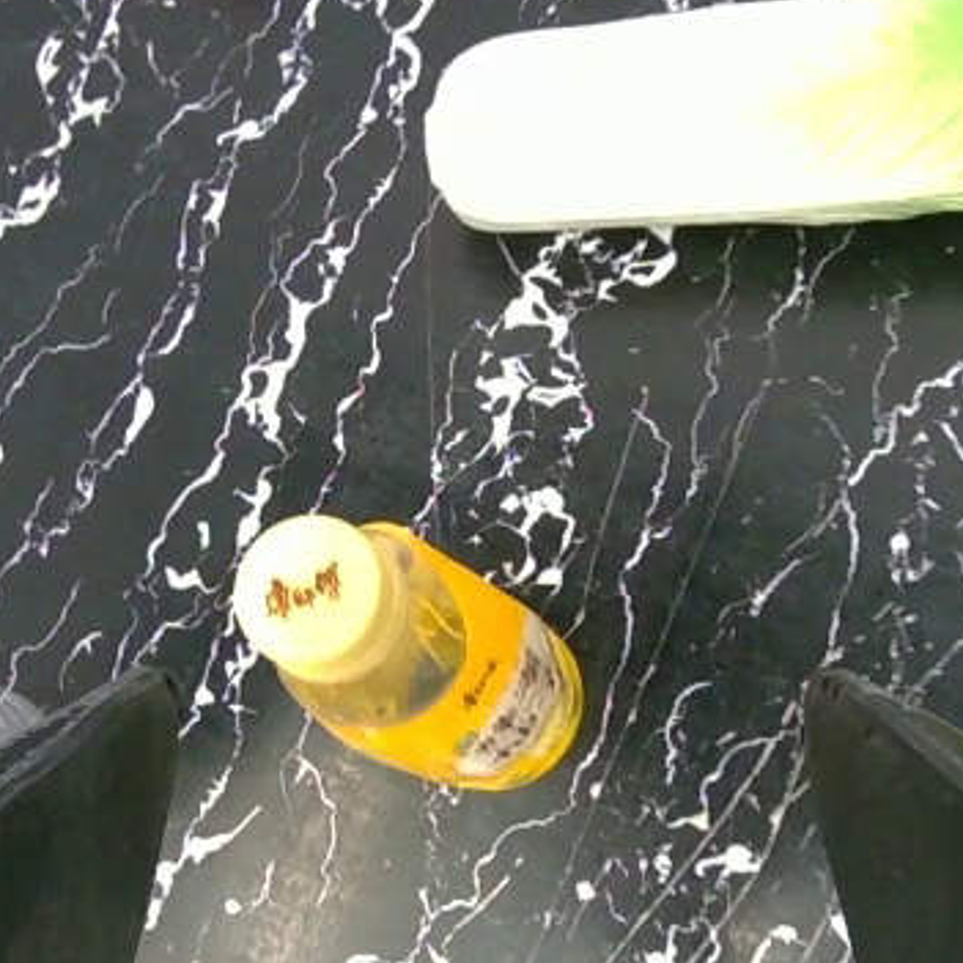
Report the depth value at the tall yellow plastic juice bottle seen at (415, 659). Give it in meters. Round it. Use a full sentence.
The tall yellow plastic juice bottle seen at (415, 659) is at a depth of 0.22 m.
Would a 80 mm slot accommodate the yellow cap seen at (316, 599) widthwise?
yes
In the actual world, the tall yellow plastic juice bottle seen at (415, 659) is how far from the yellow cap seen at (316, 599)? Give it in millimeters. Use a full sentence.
The 3D distance between the tall yellow plastic juice bottle seen at (415, 659) and the yellow cap seen at (316, 599) comes to 31 mm.
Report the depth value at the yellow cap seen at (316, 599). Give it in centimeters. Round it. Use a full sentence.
The range from the camera to the yellow cap seen at (316, 599) is 20 cm.
